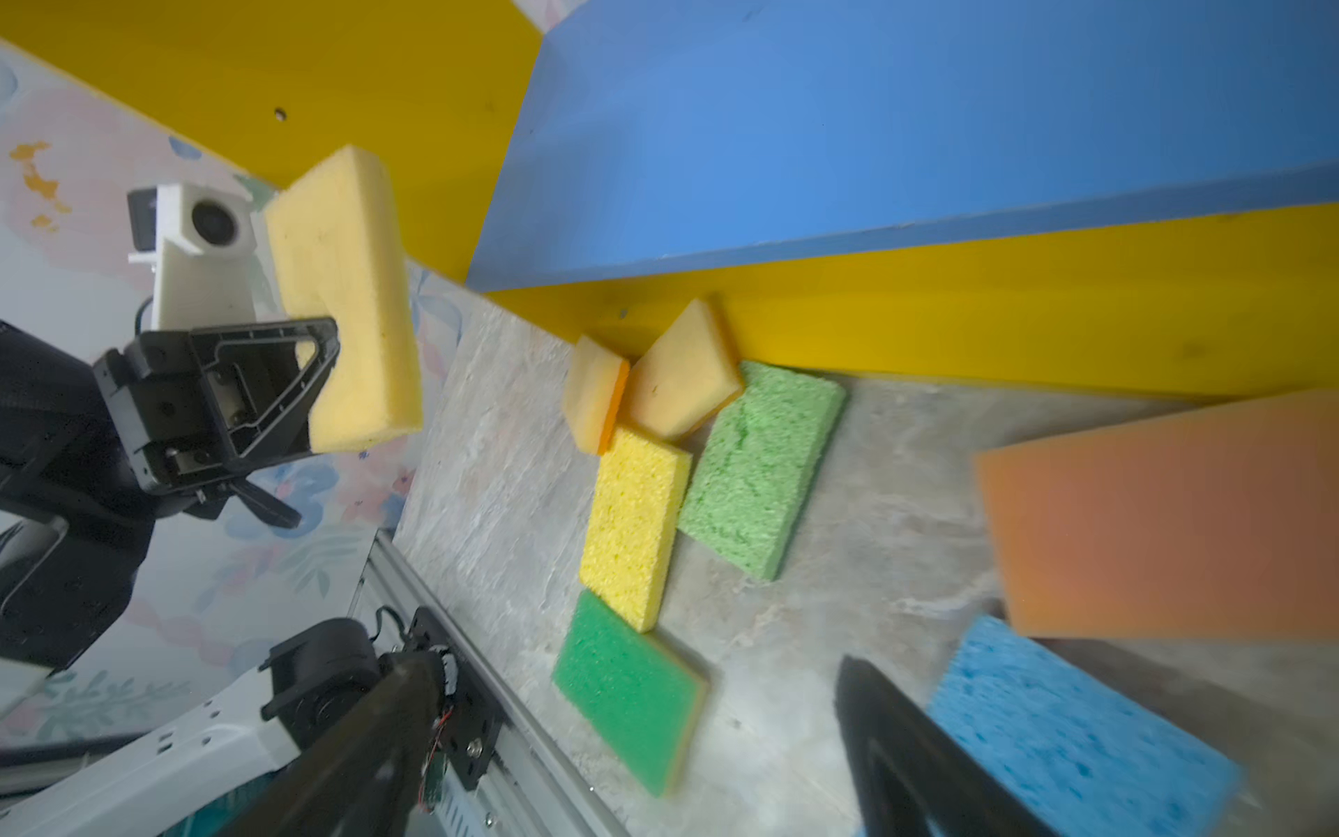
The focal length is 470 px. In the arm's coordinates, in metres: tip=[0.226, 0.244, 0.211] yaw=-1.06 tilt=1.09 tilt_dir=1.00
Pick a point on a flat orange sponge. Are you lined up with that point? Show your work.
Flat orange sponge: at (1158, 514)
Going straight down, the gripper lands at: (897, 662)
Offset right in the image ≈ 0.103 m
Offset up in the image ≈ 0.045 m
Image right, in the arm's axes = (cos(yaw), sin(yaw)) = (cos(-1.06), sin(-1.06)) = (0.489, -0.872)
Image up, in the arm's axes = (-sin(yaw), cos(yaw)) = (0.872, 0.489)
Move = offset right × image right + offset up × image up = 0.103 × (0.489, -0.872) + 0.045 × (0.872, 0.489) = (0.090, -0.068) m
New position = tip + move = (0.226, 0.244) + (0.090, -0.068) = (0.316, 0.176) m
Length of the move = √(0.090² + (-0.068)²) = 0.113 m
Lined up (within 0.02 m)? 0.113 ≥ 0.02, so no
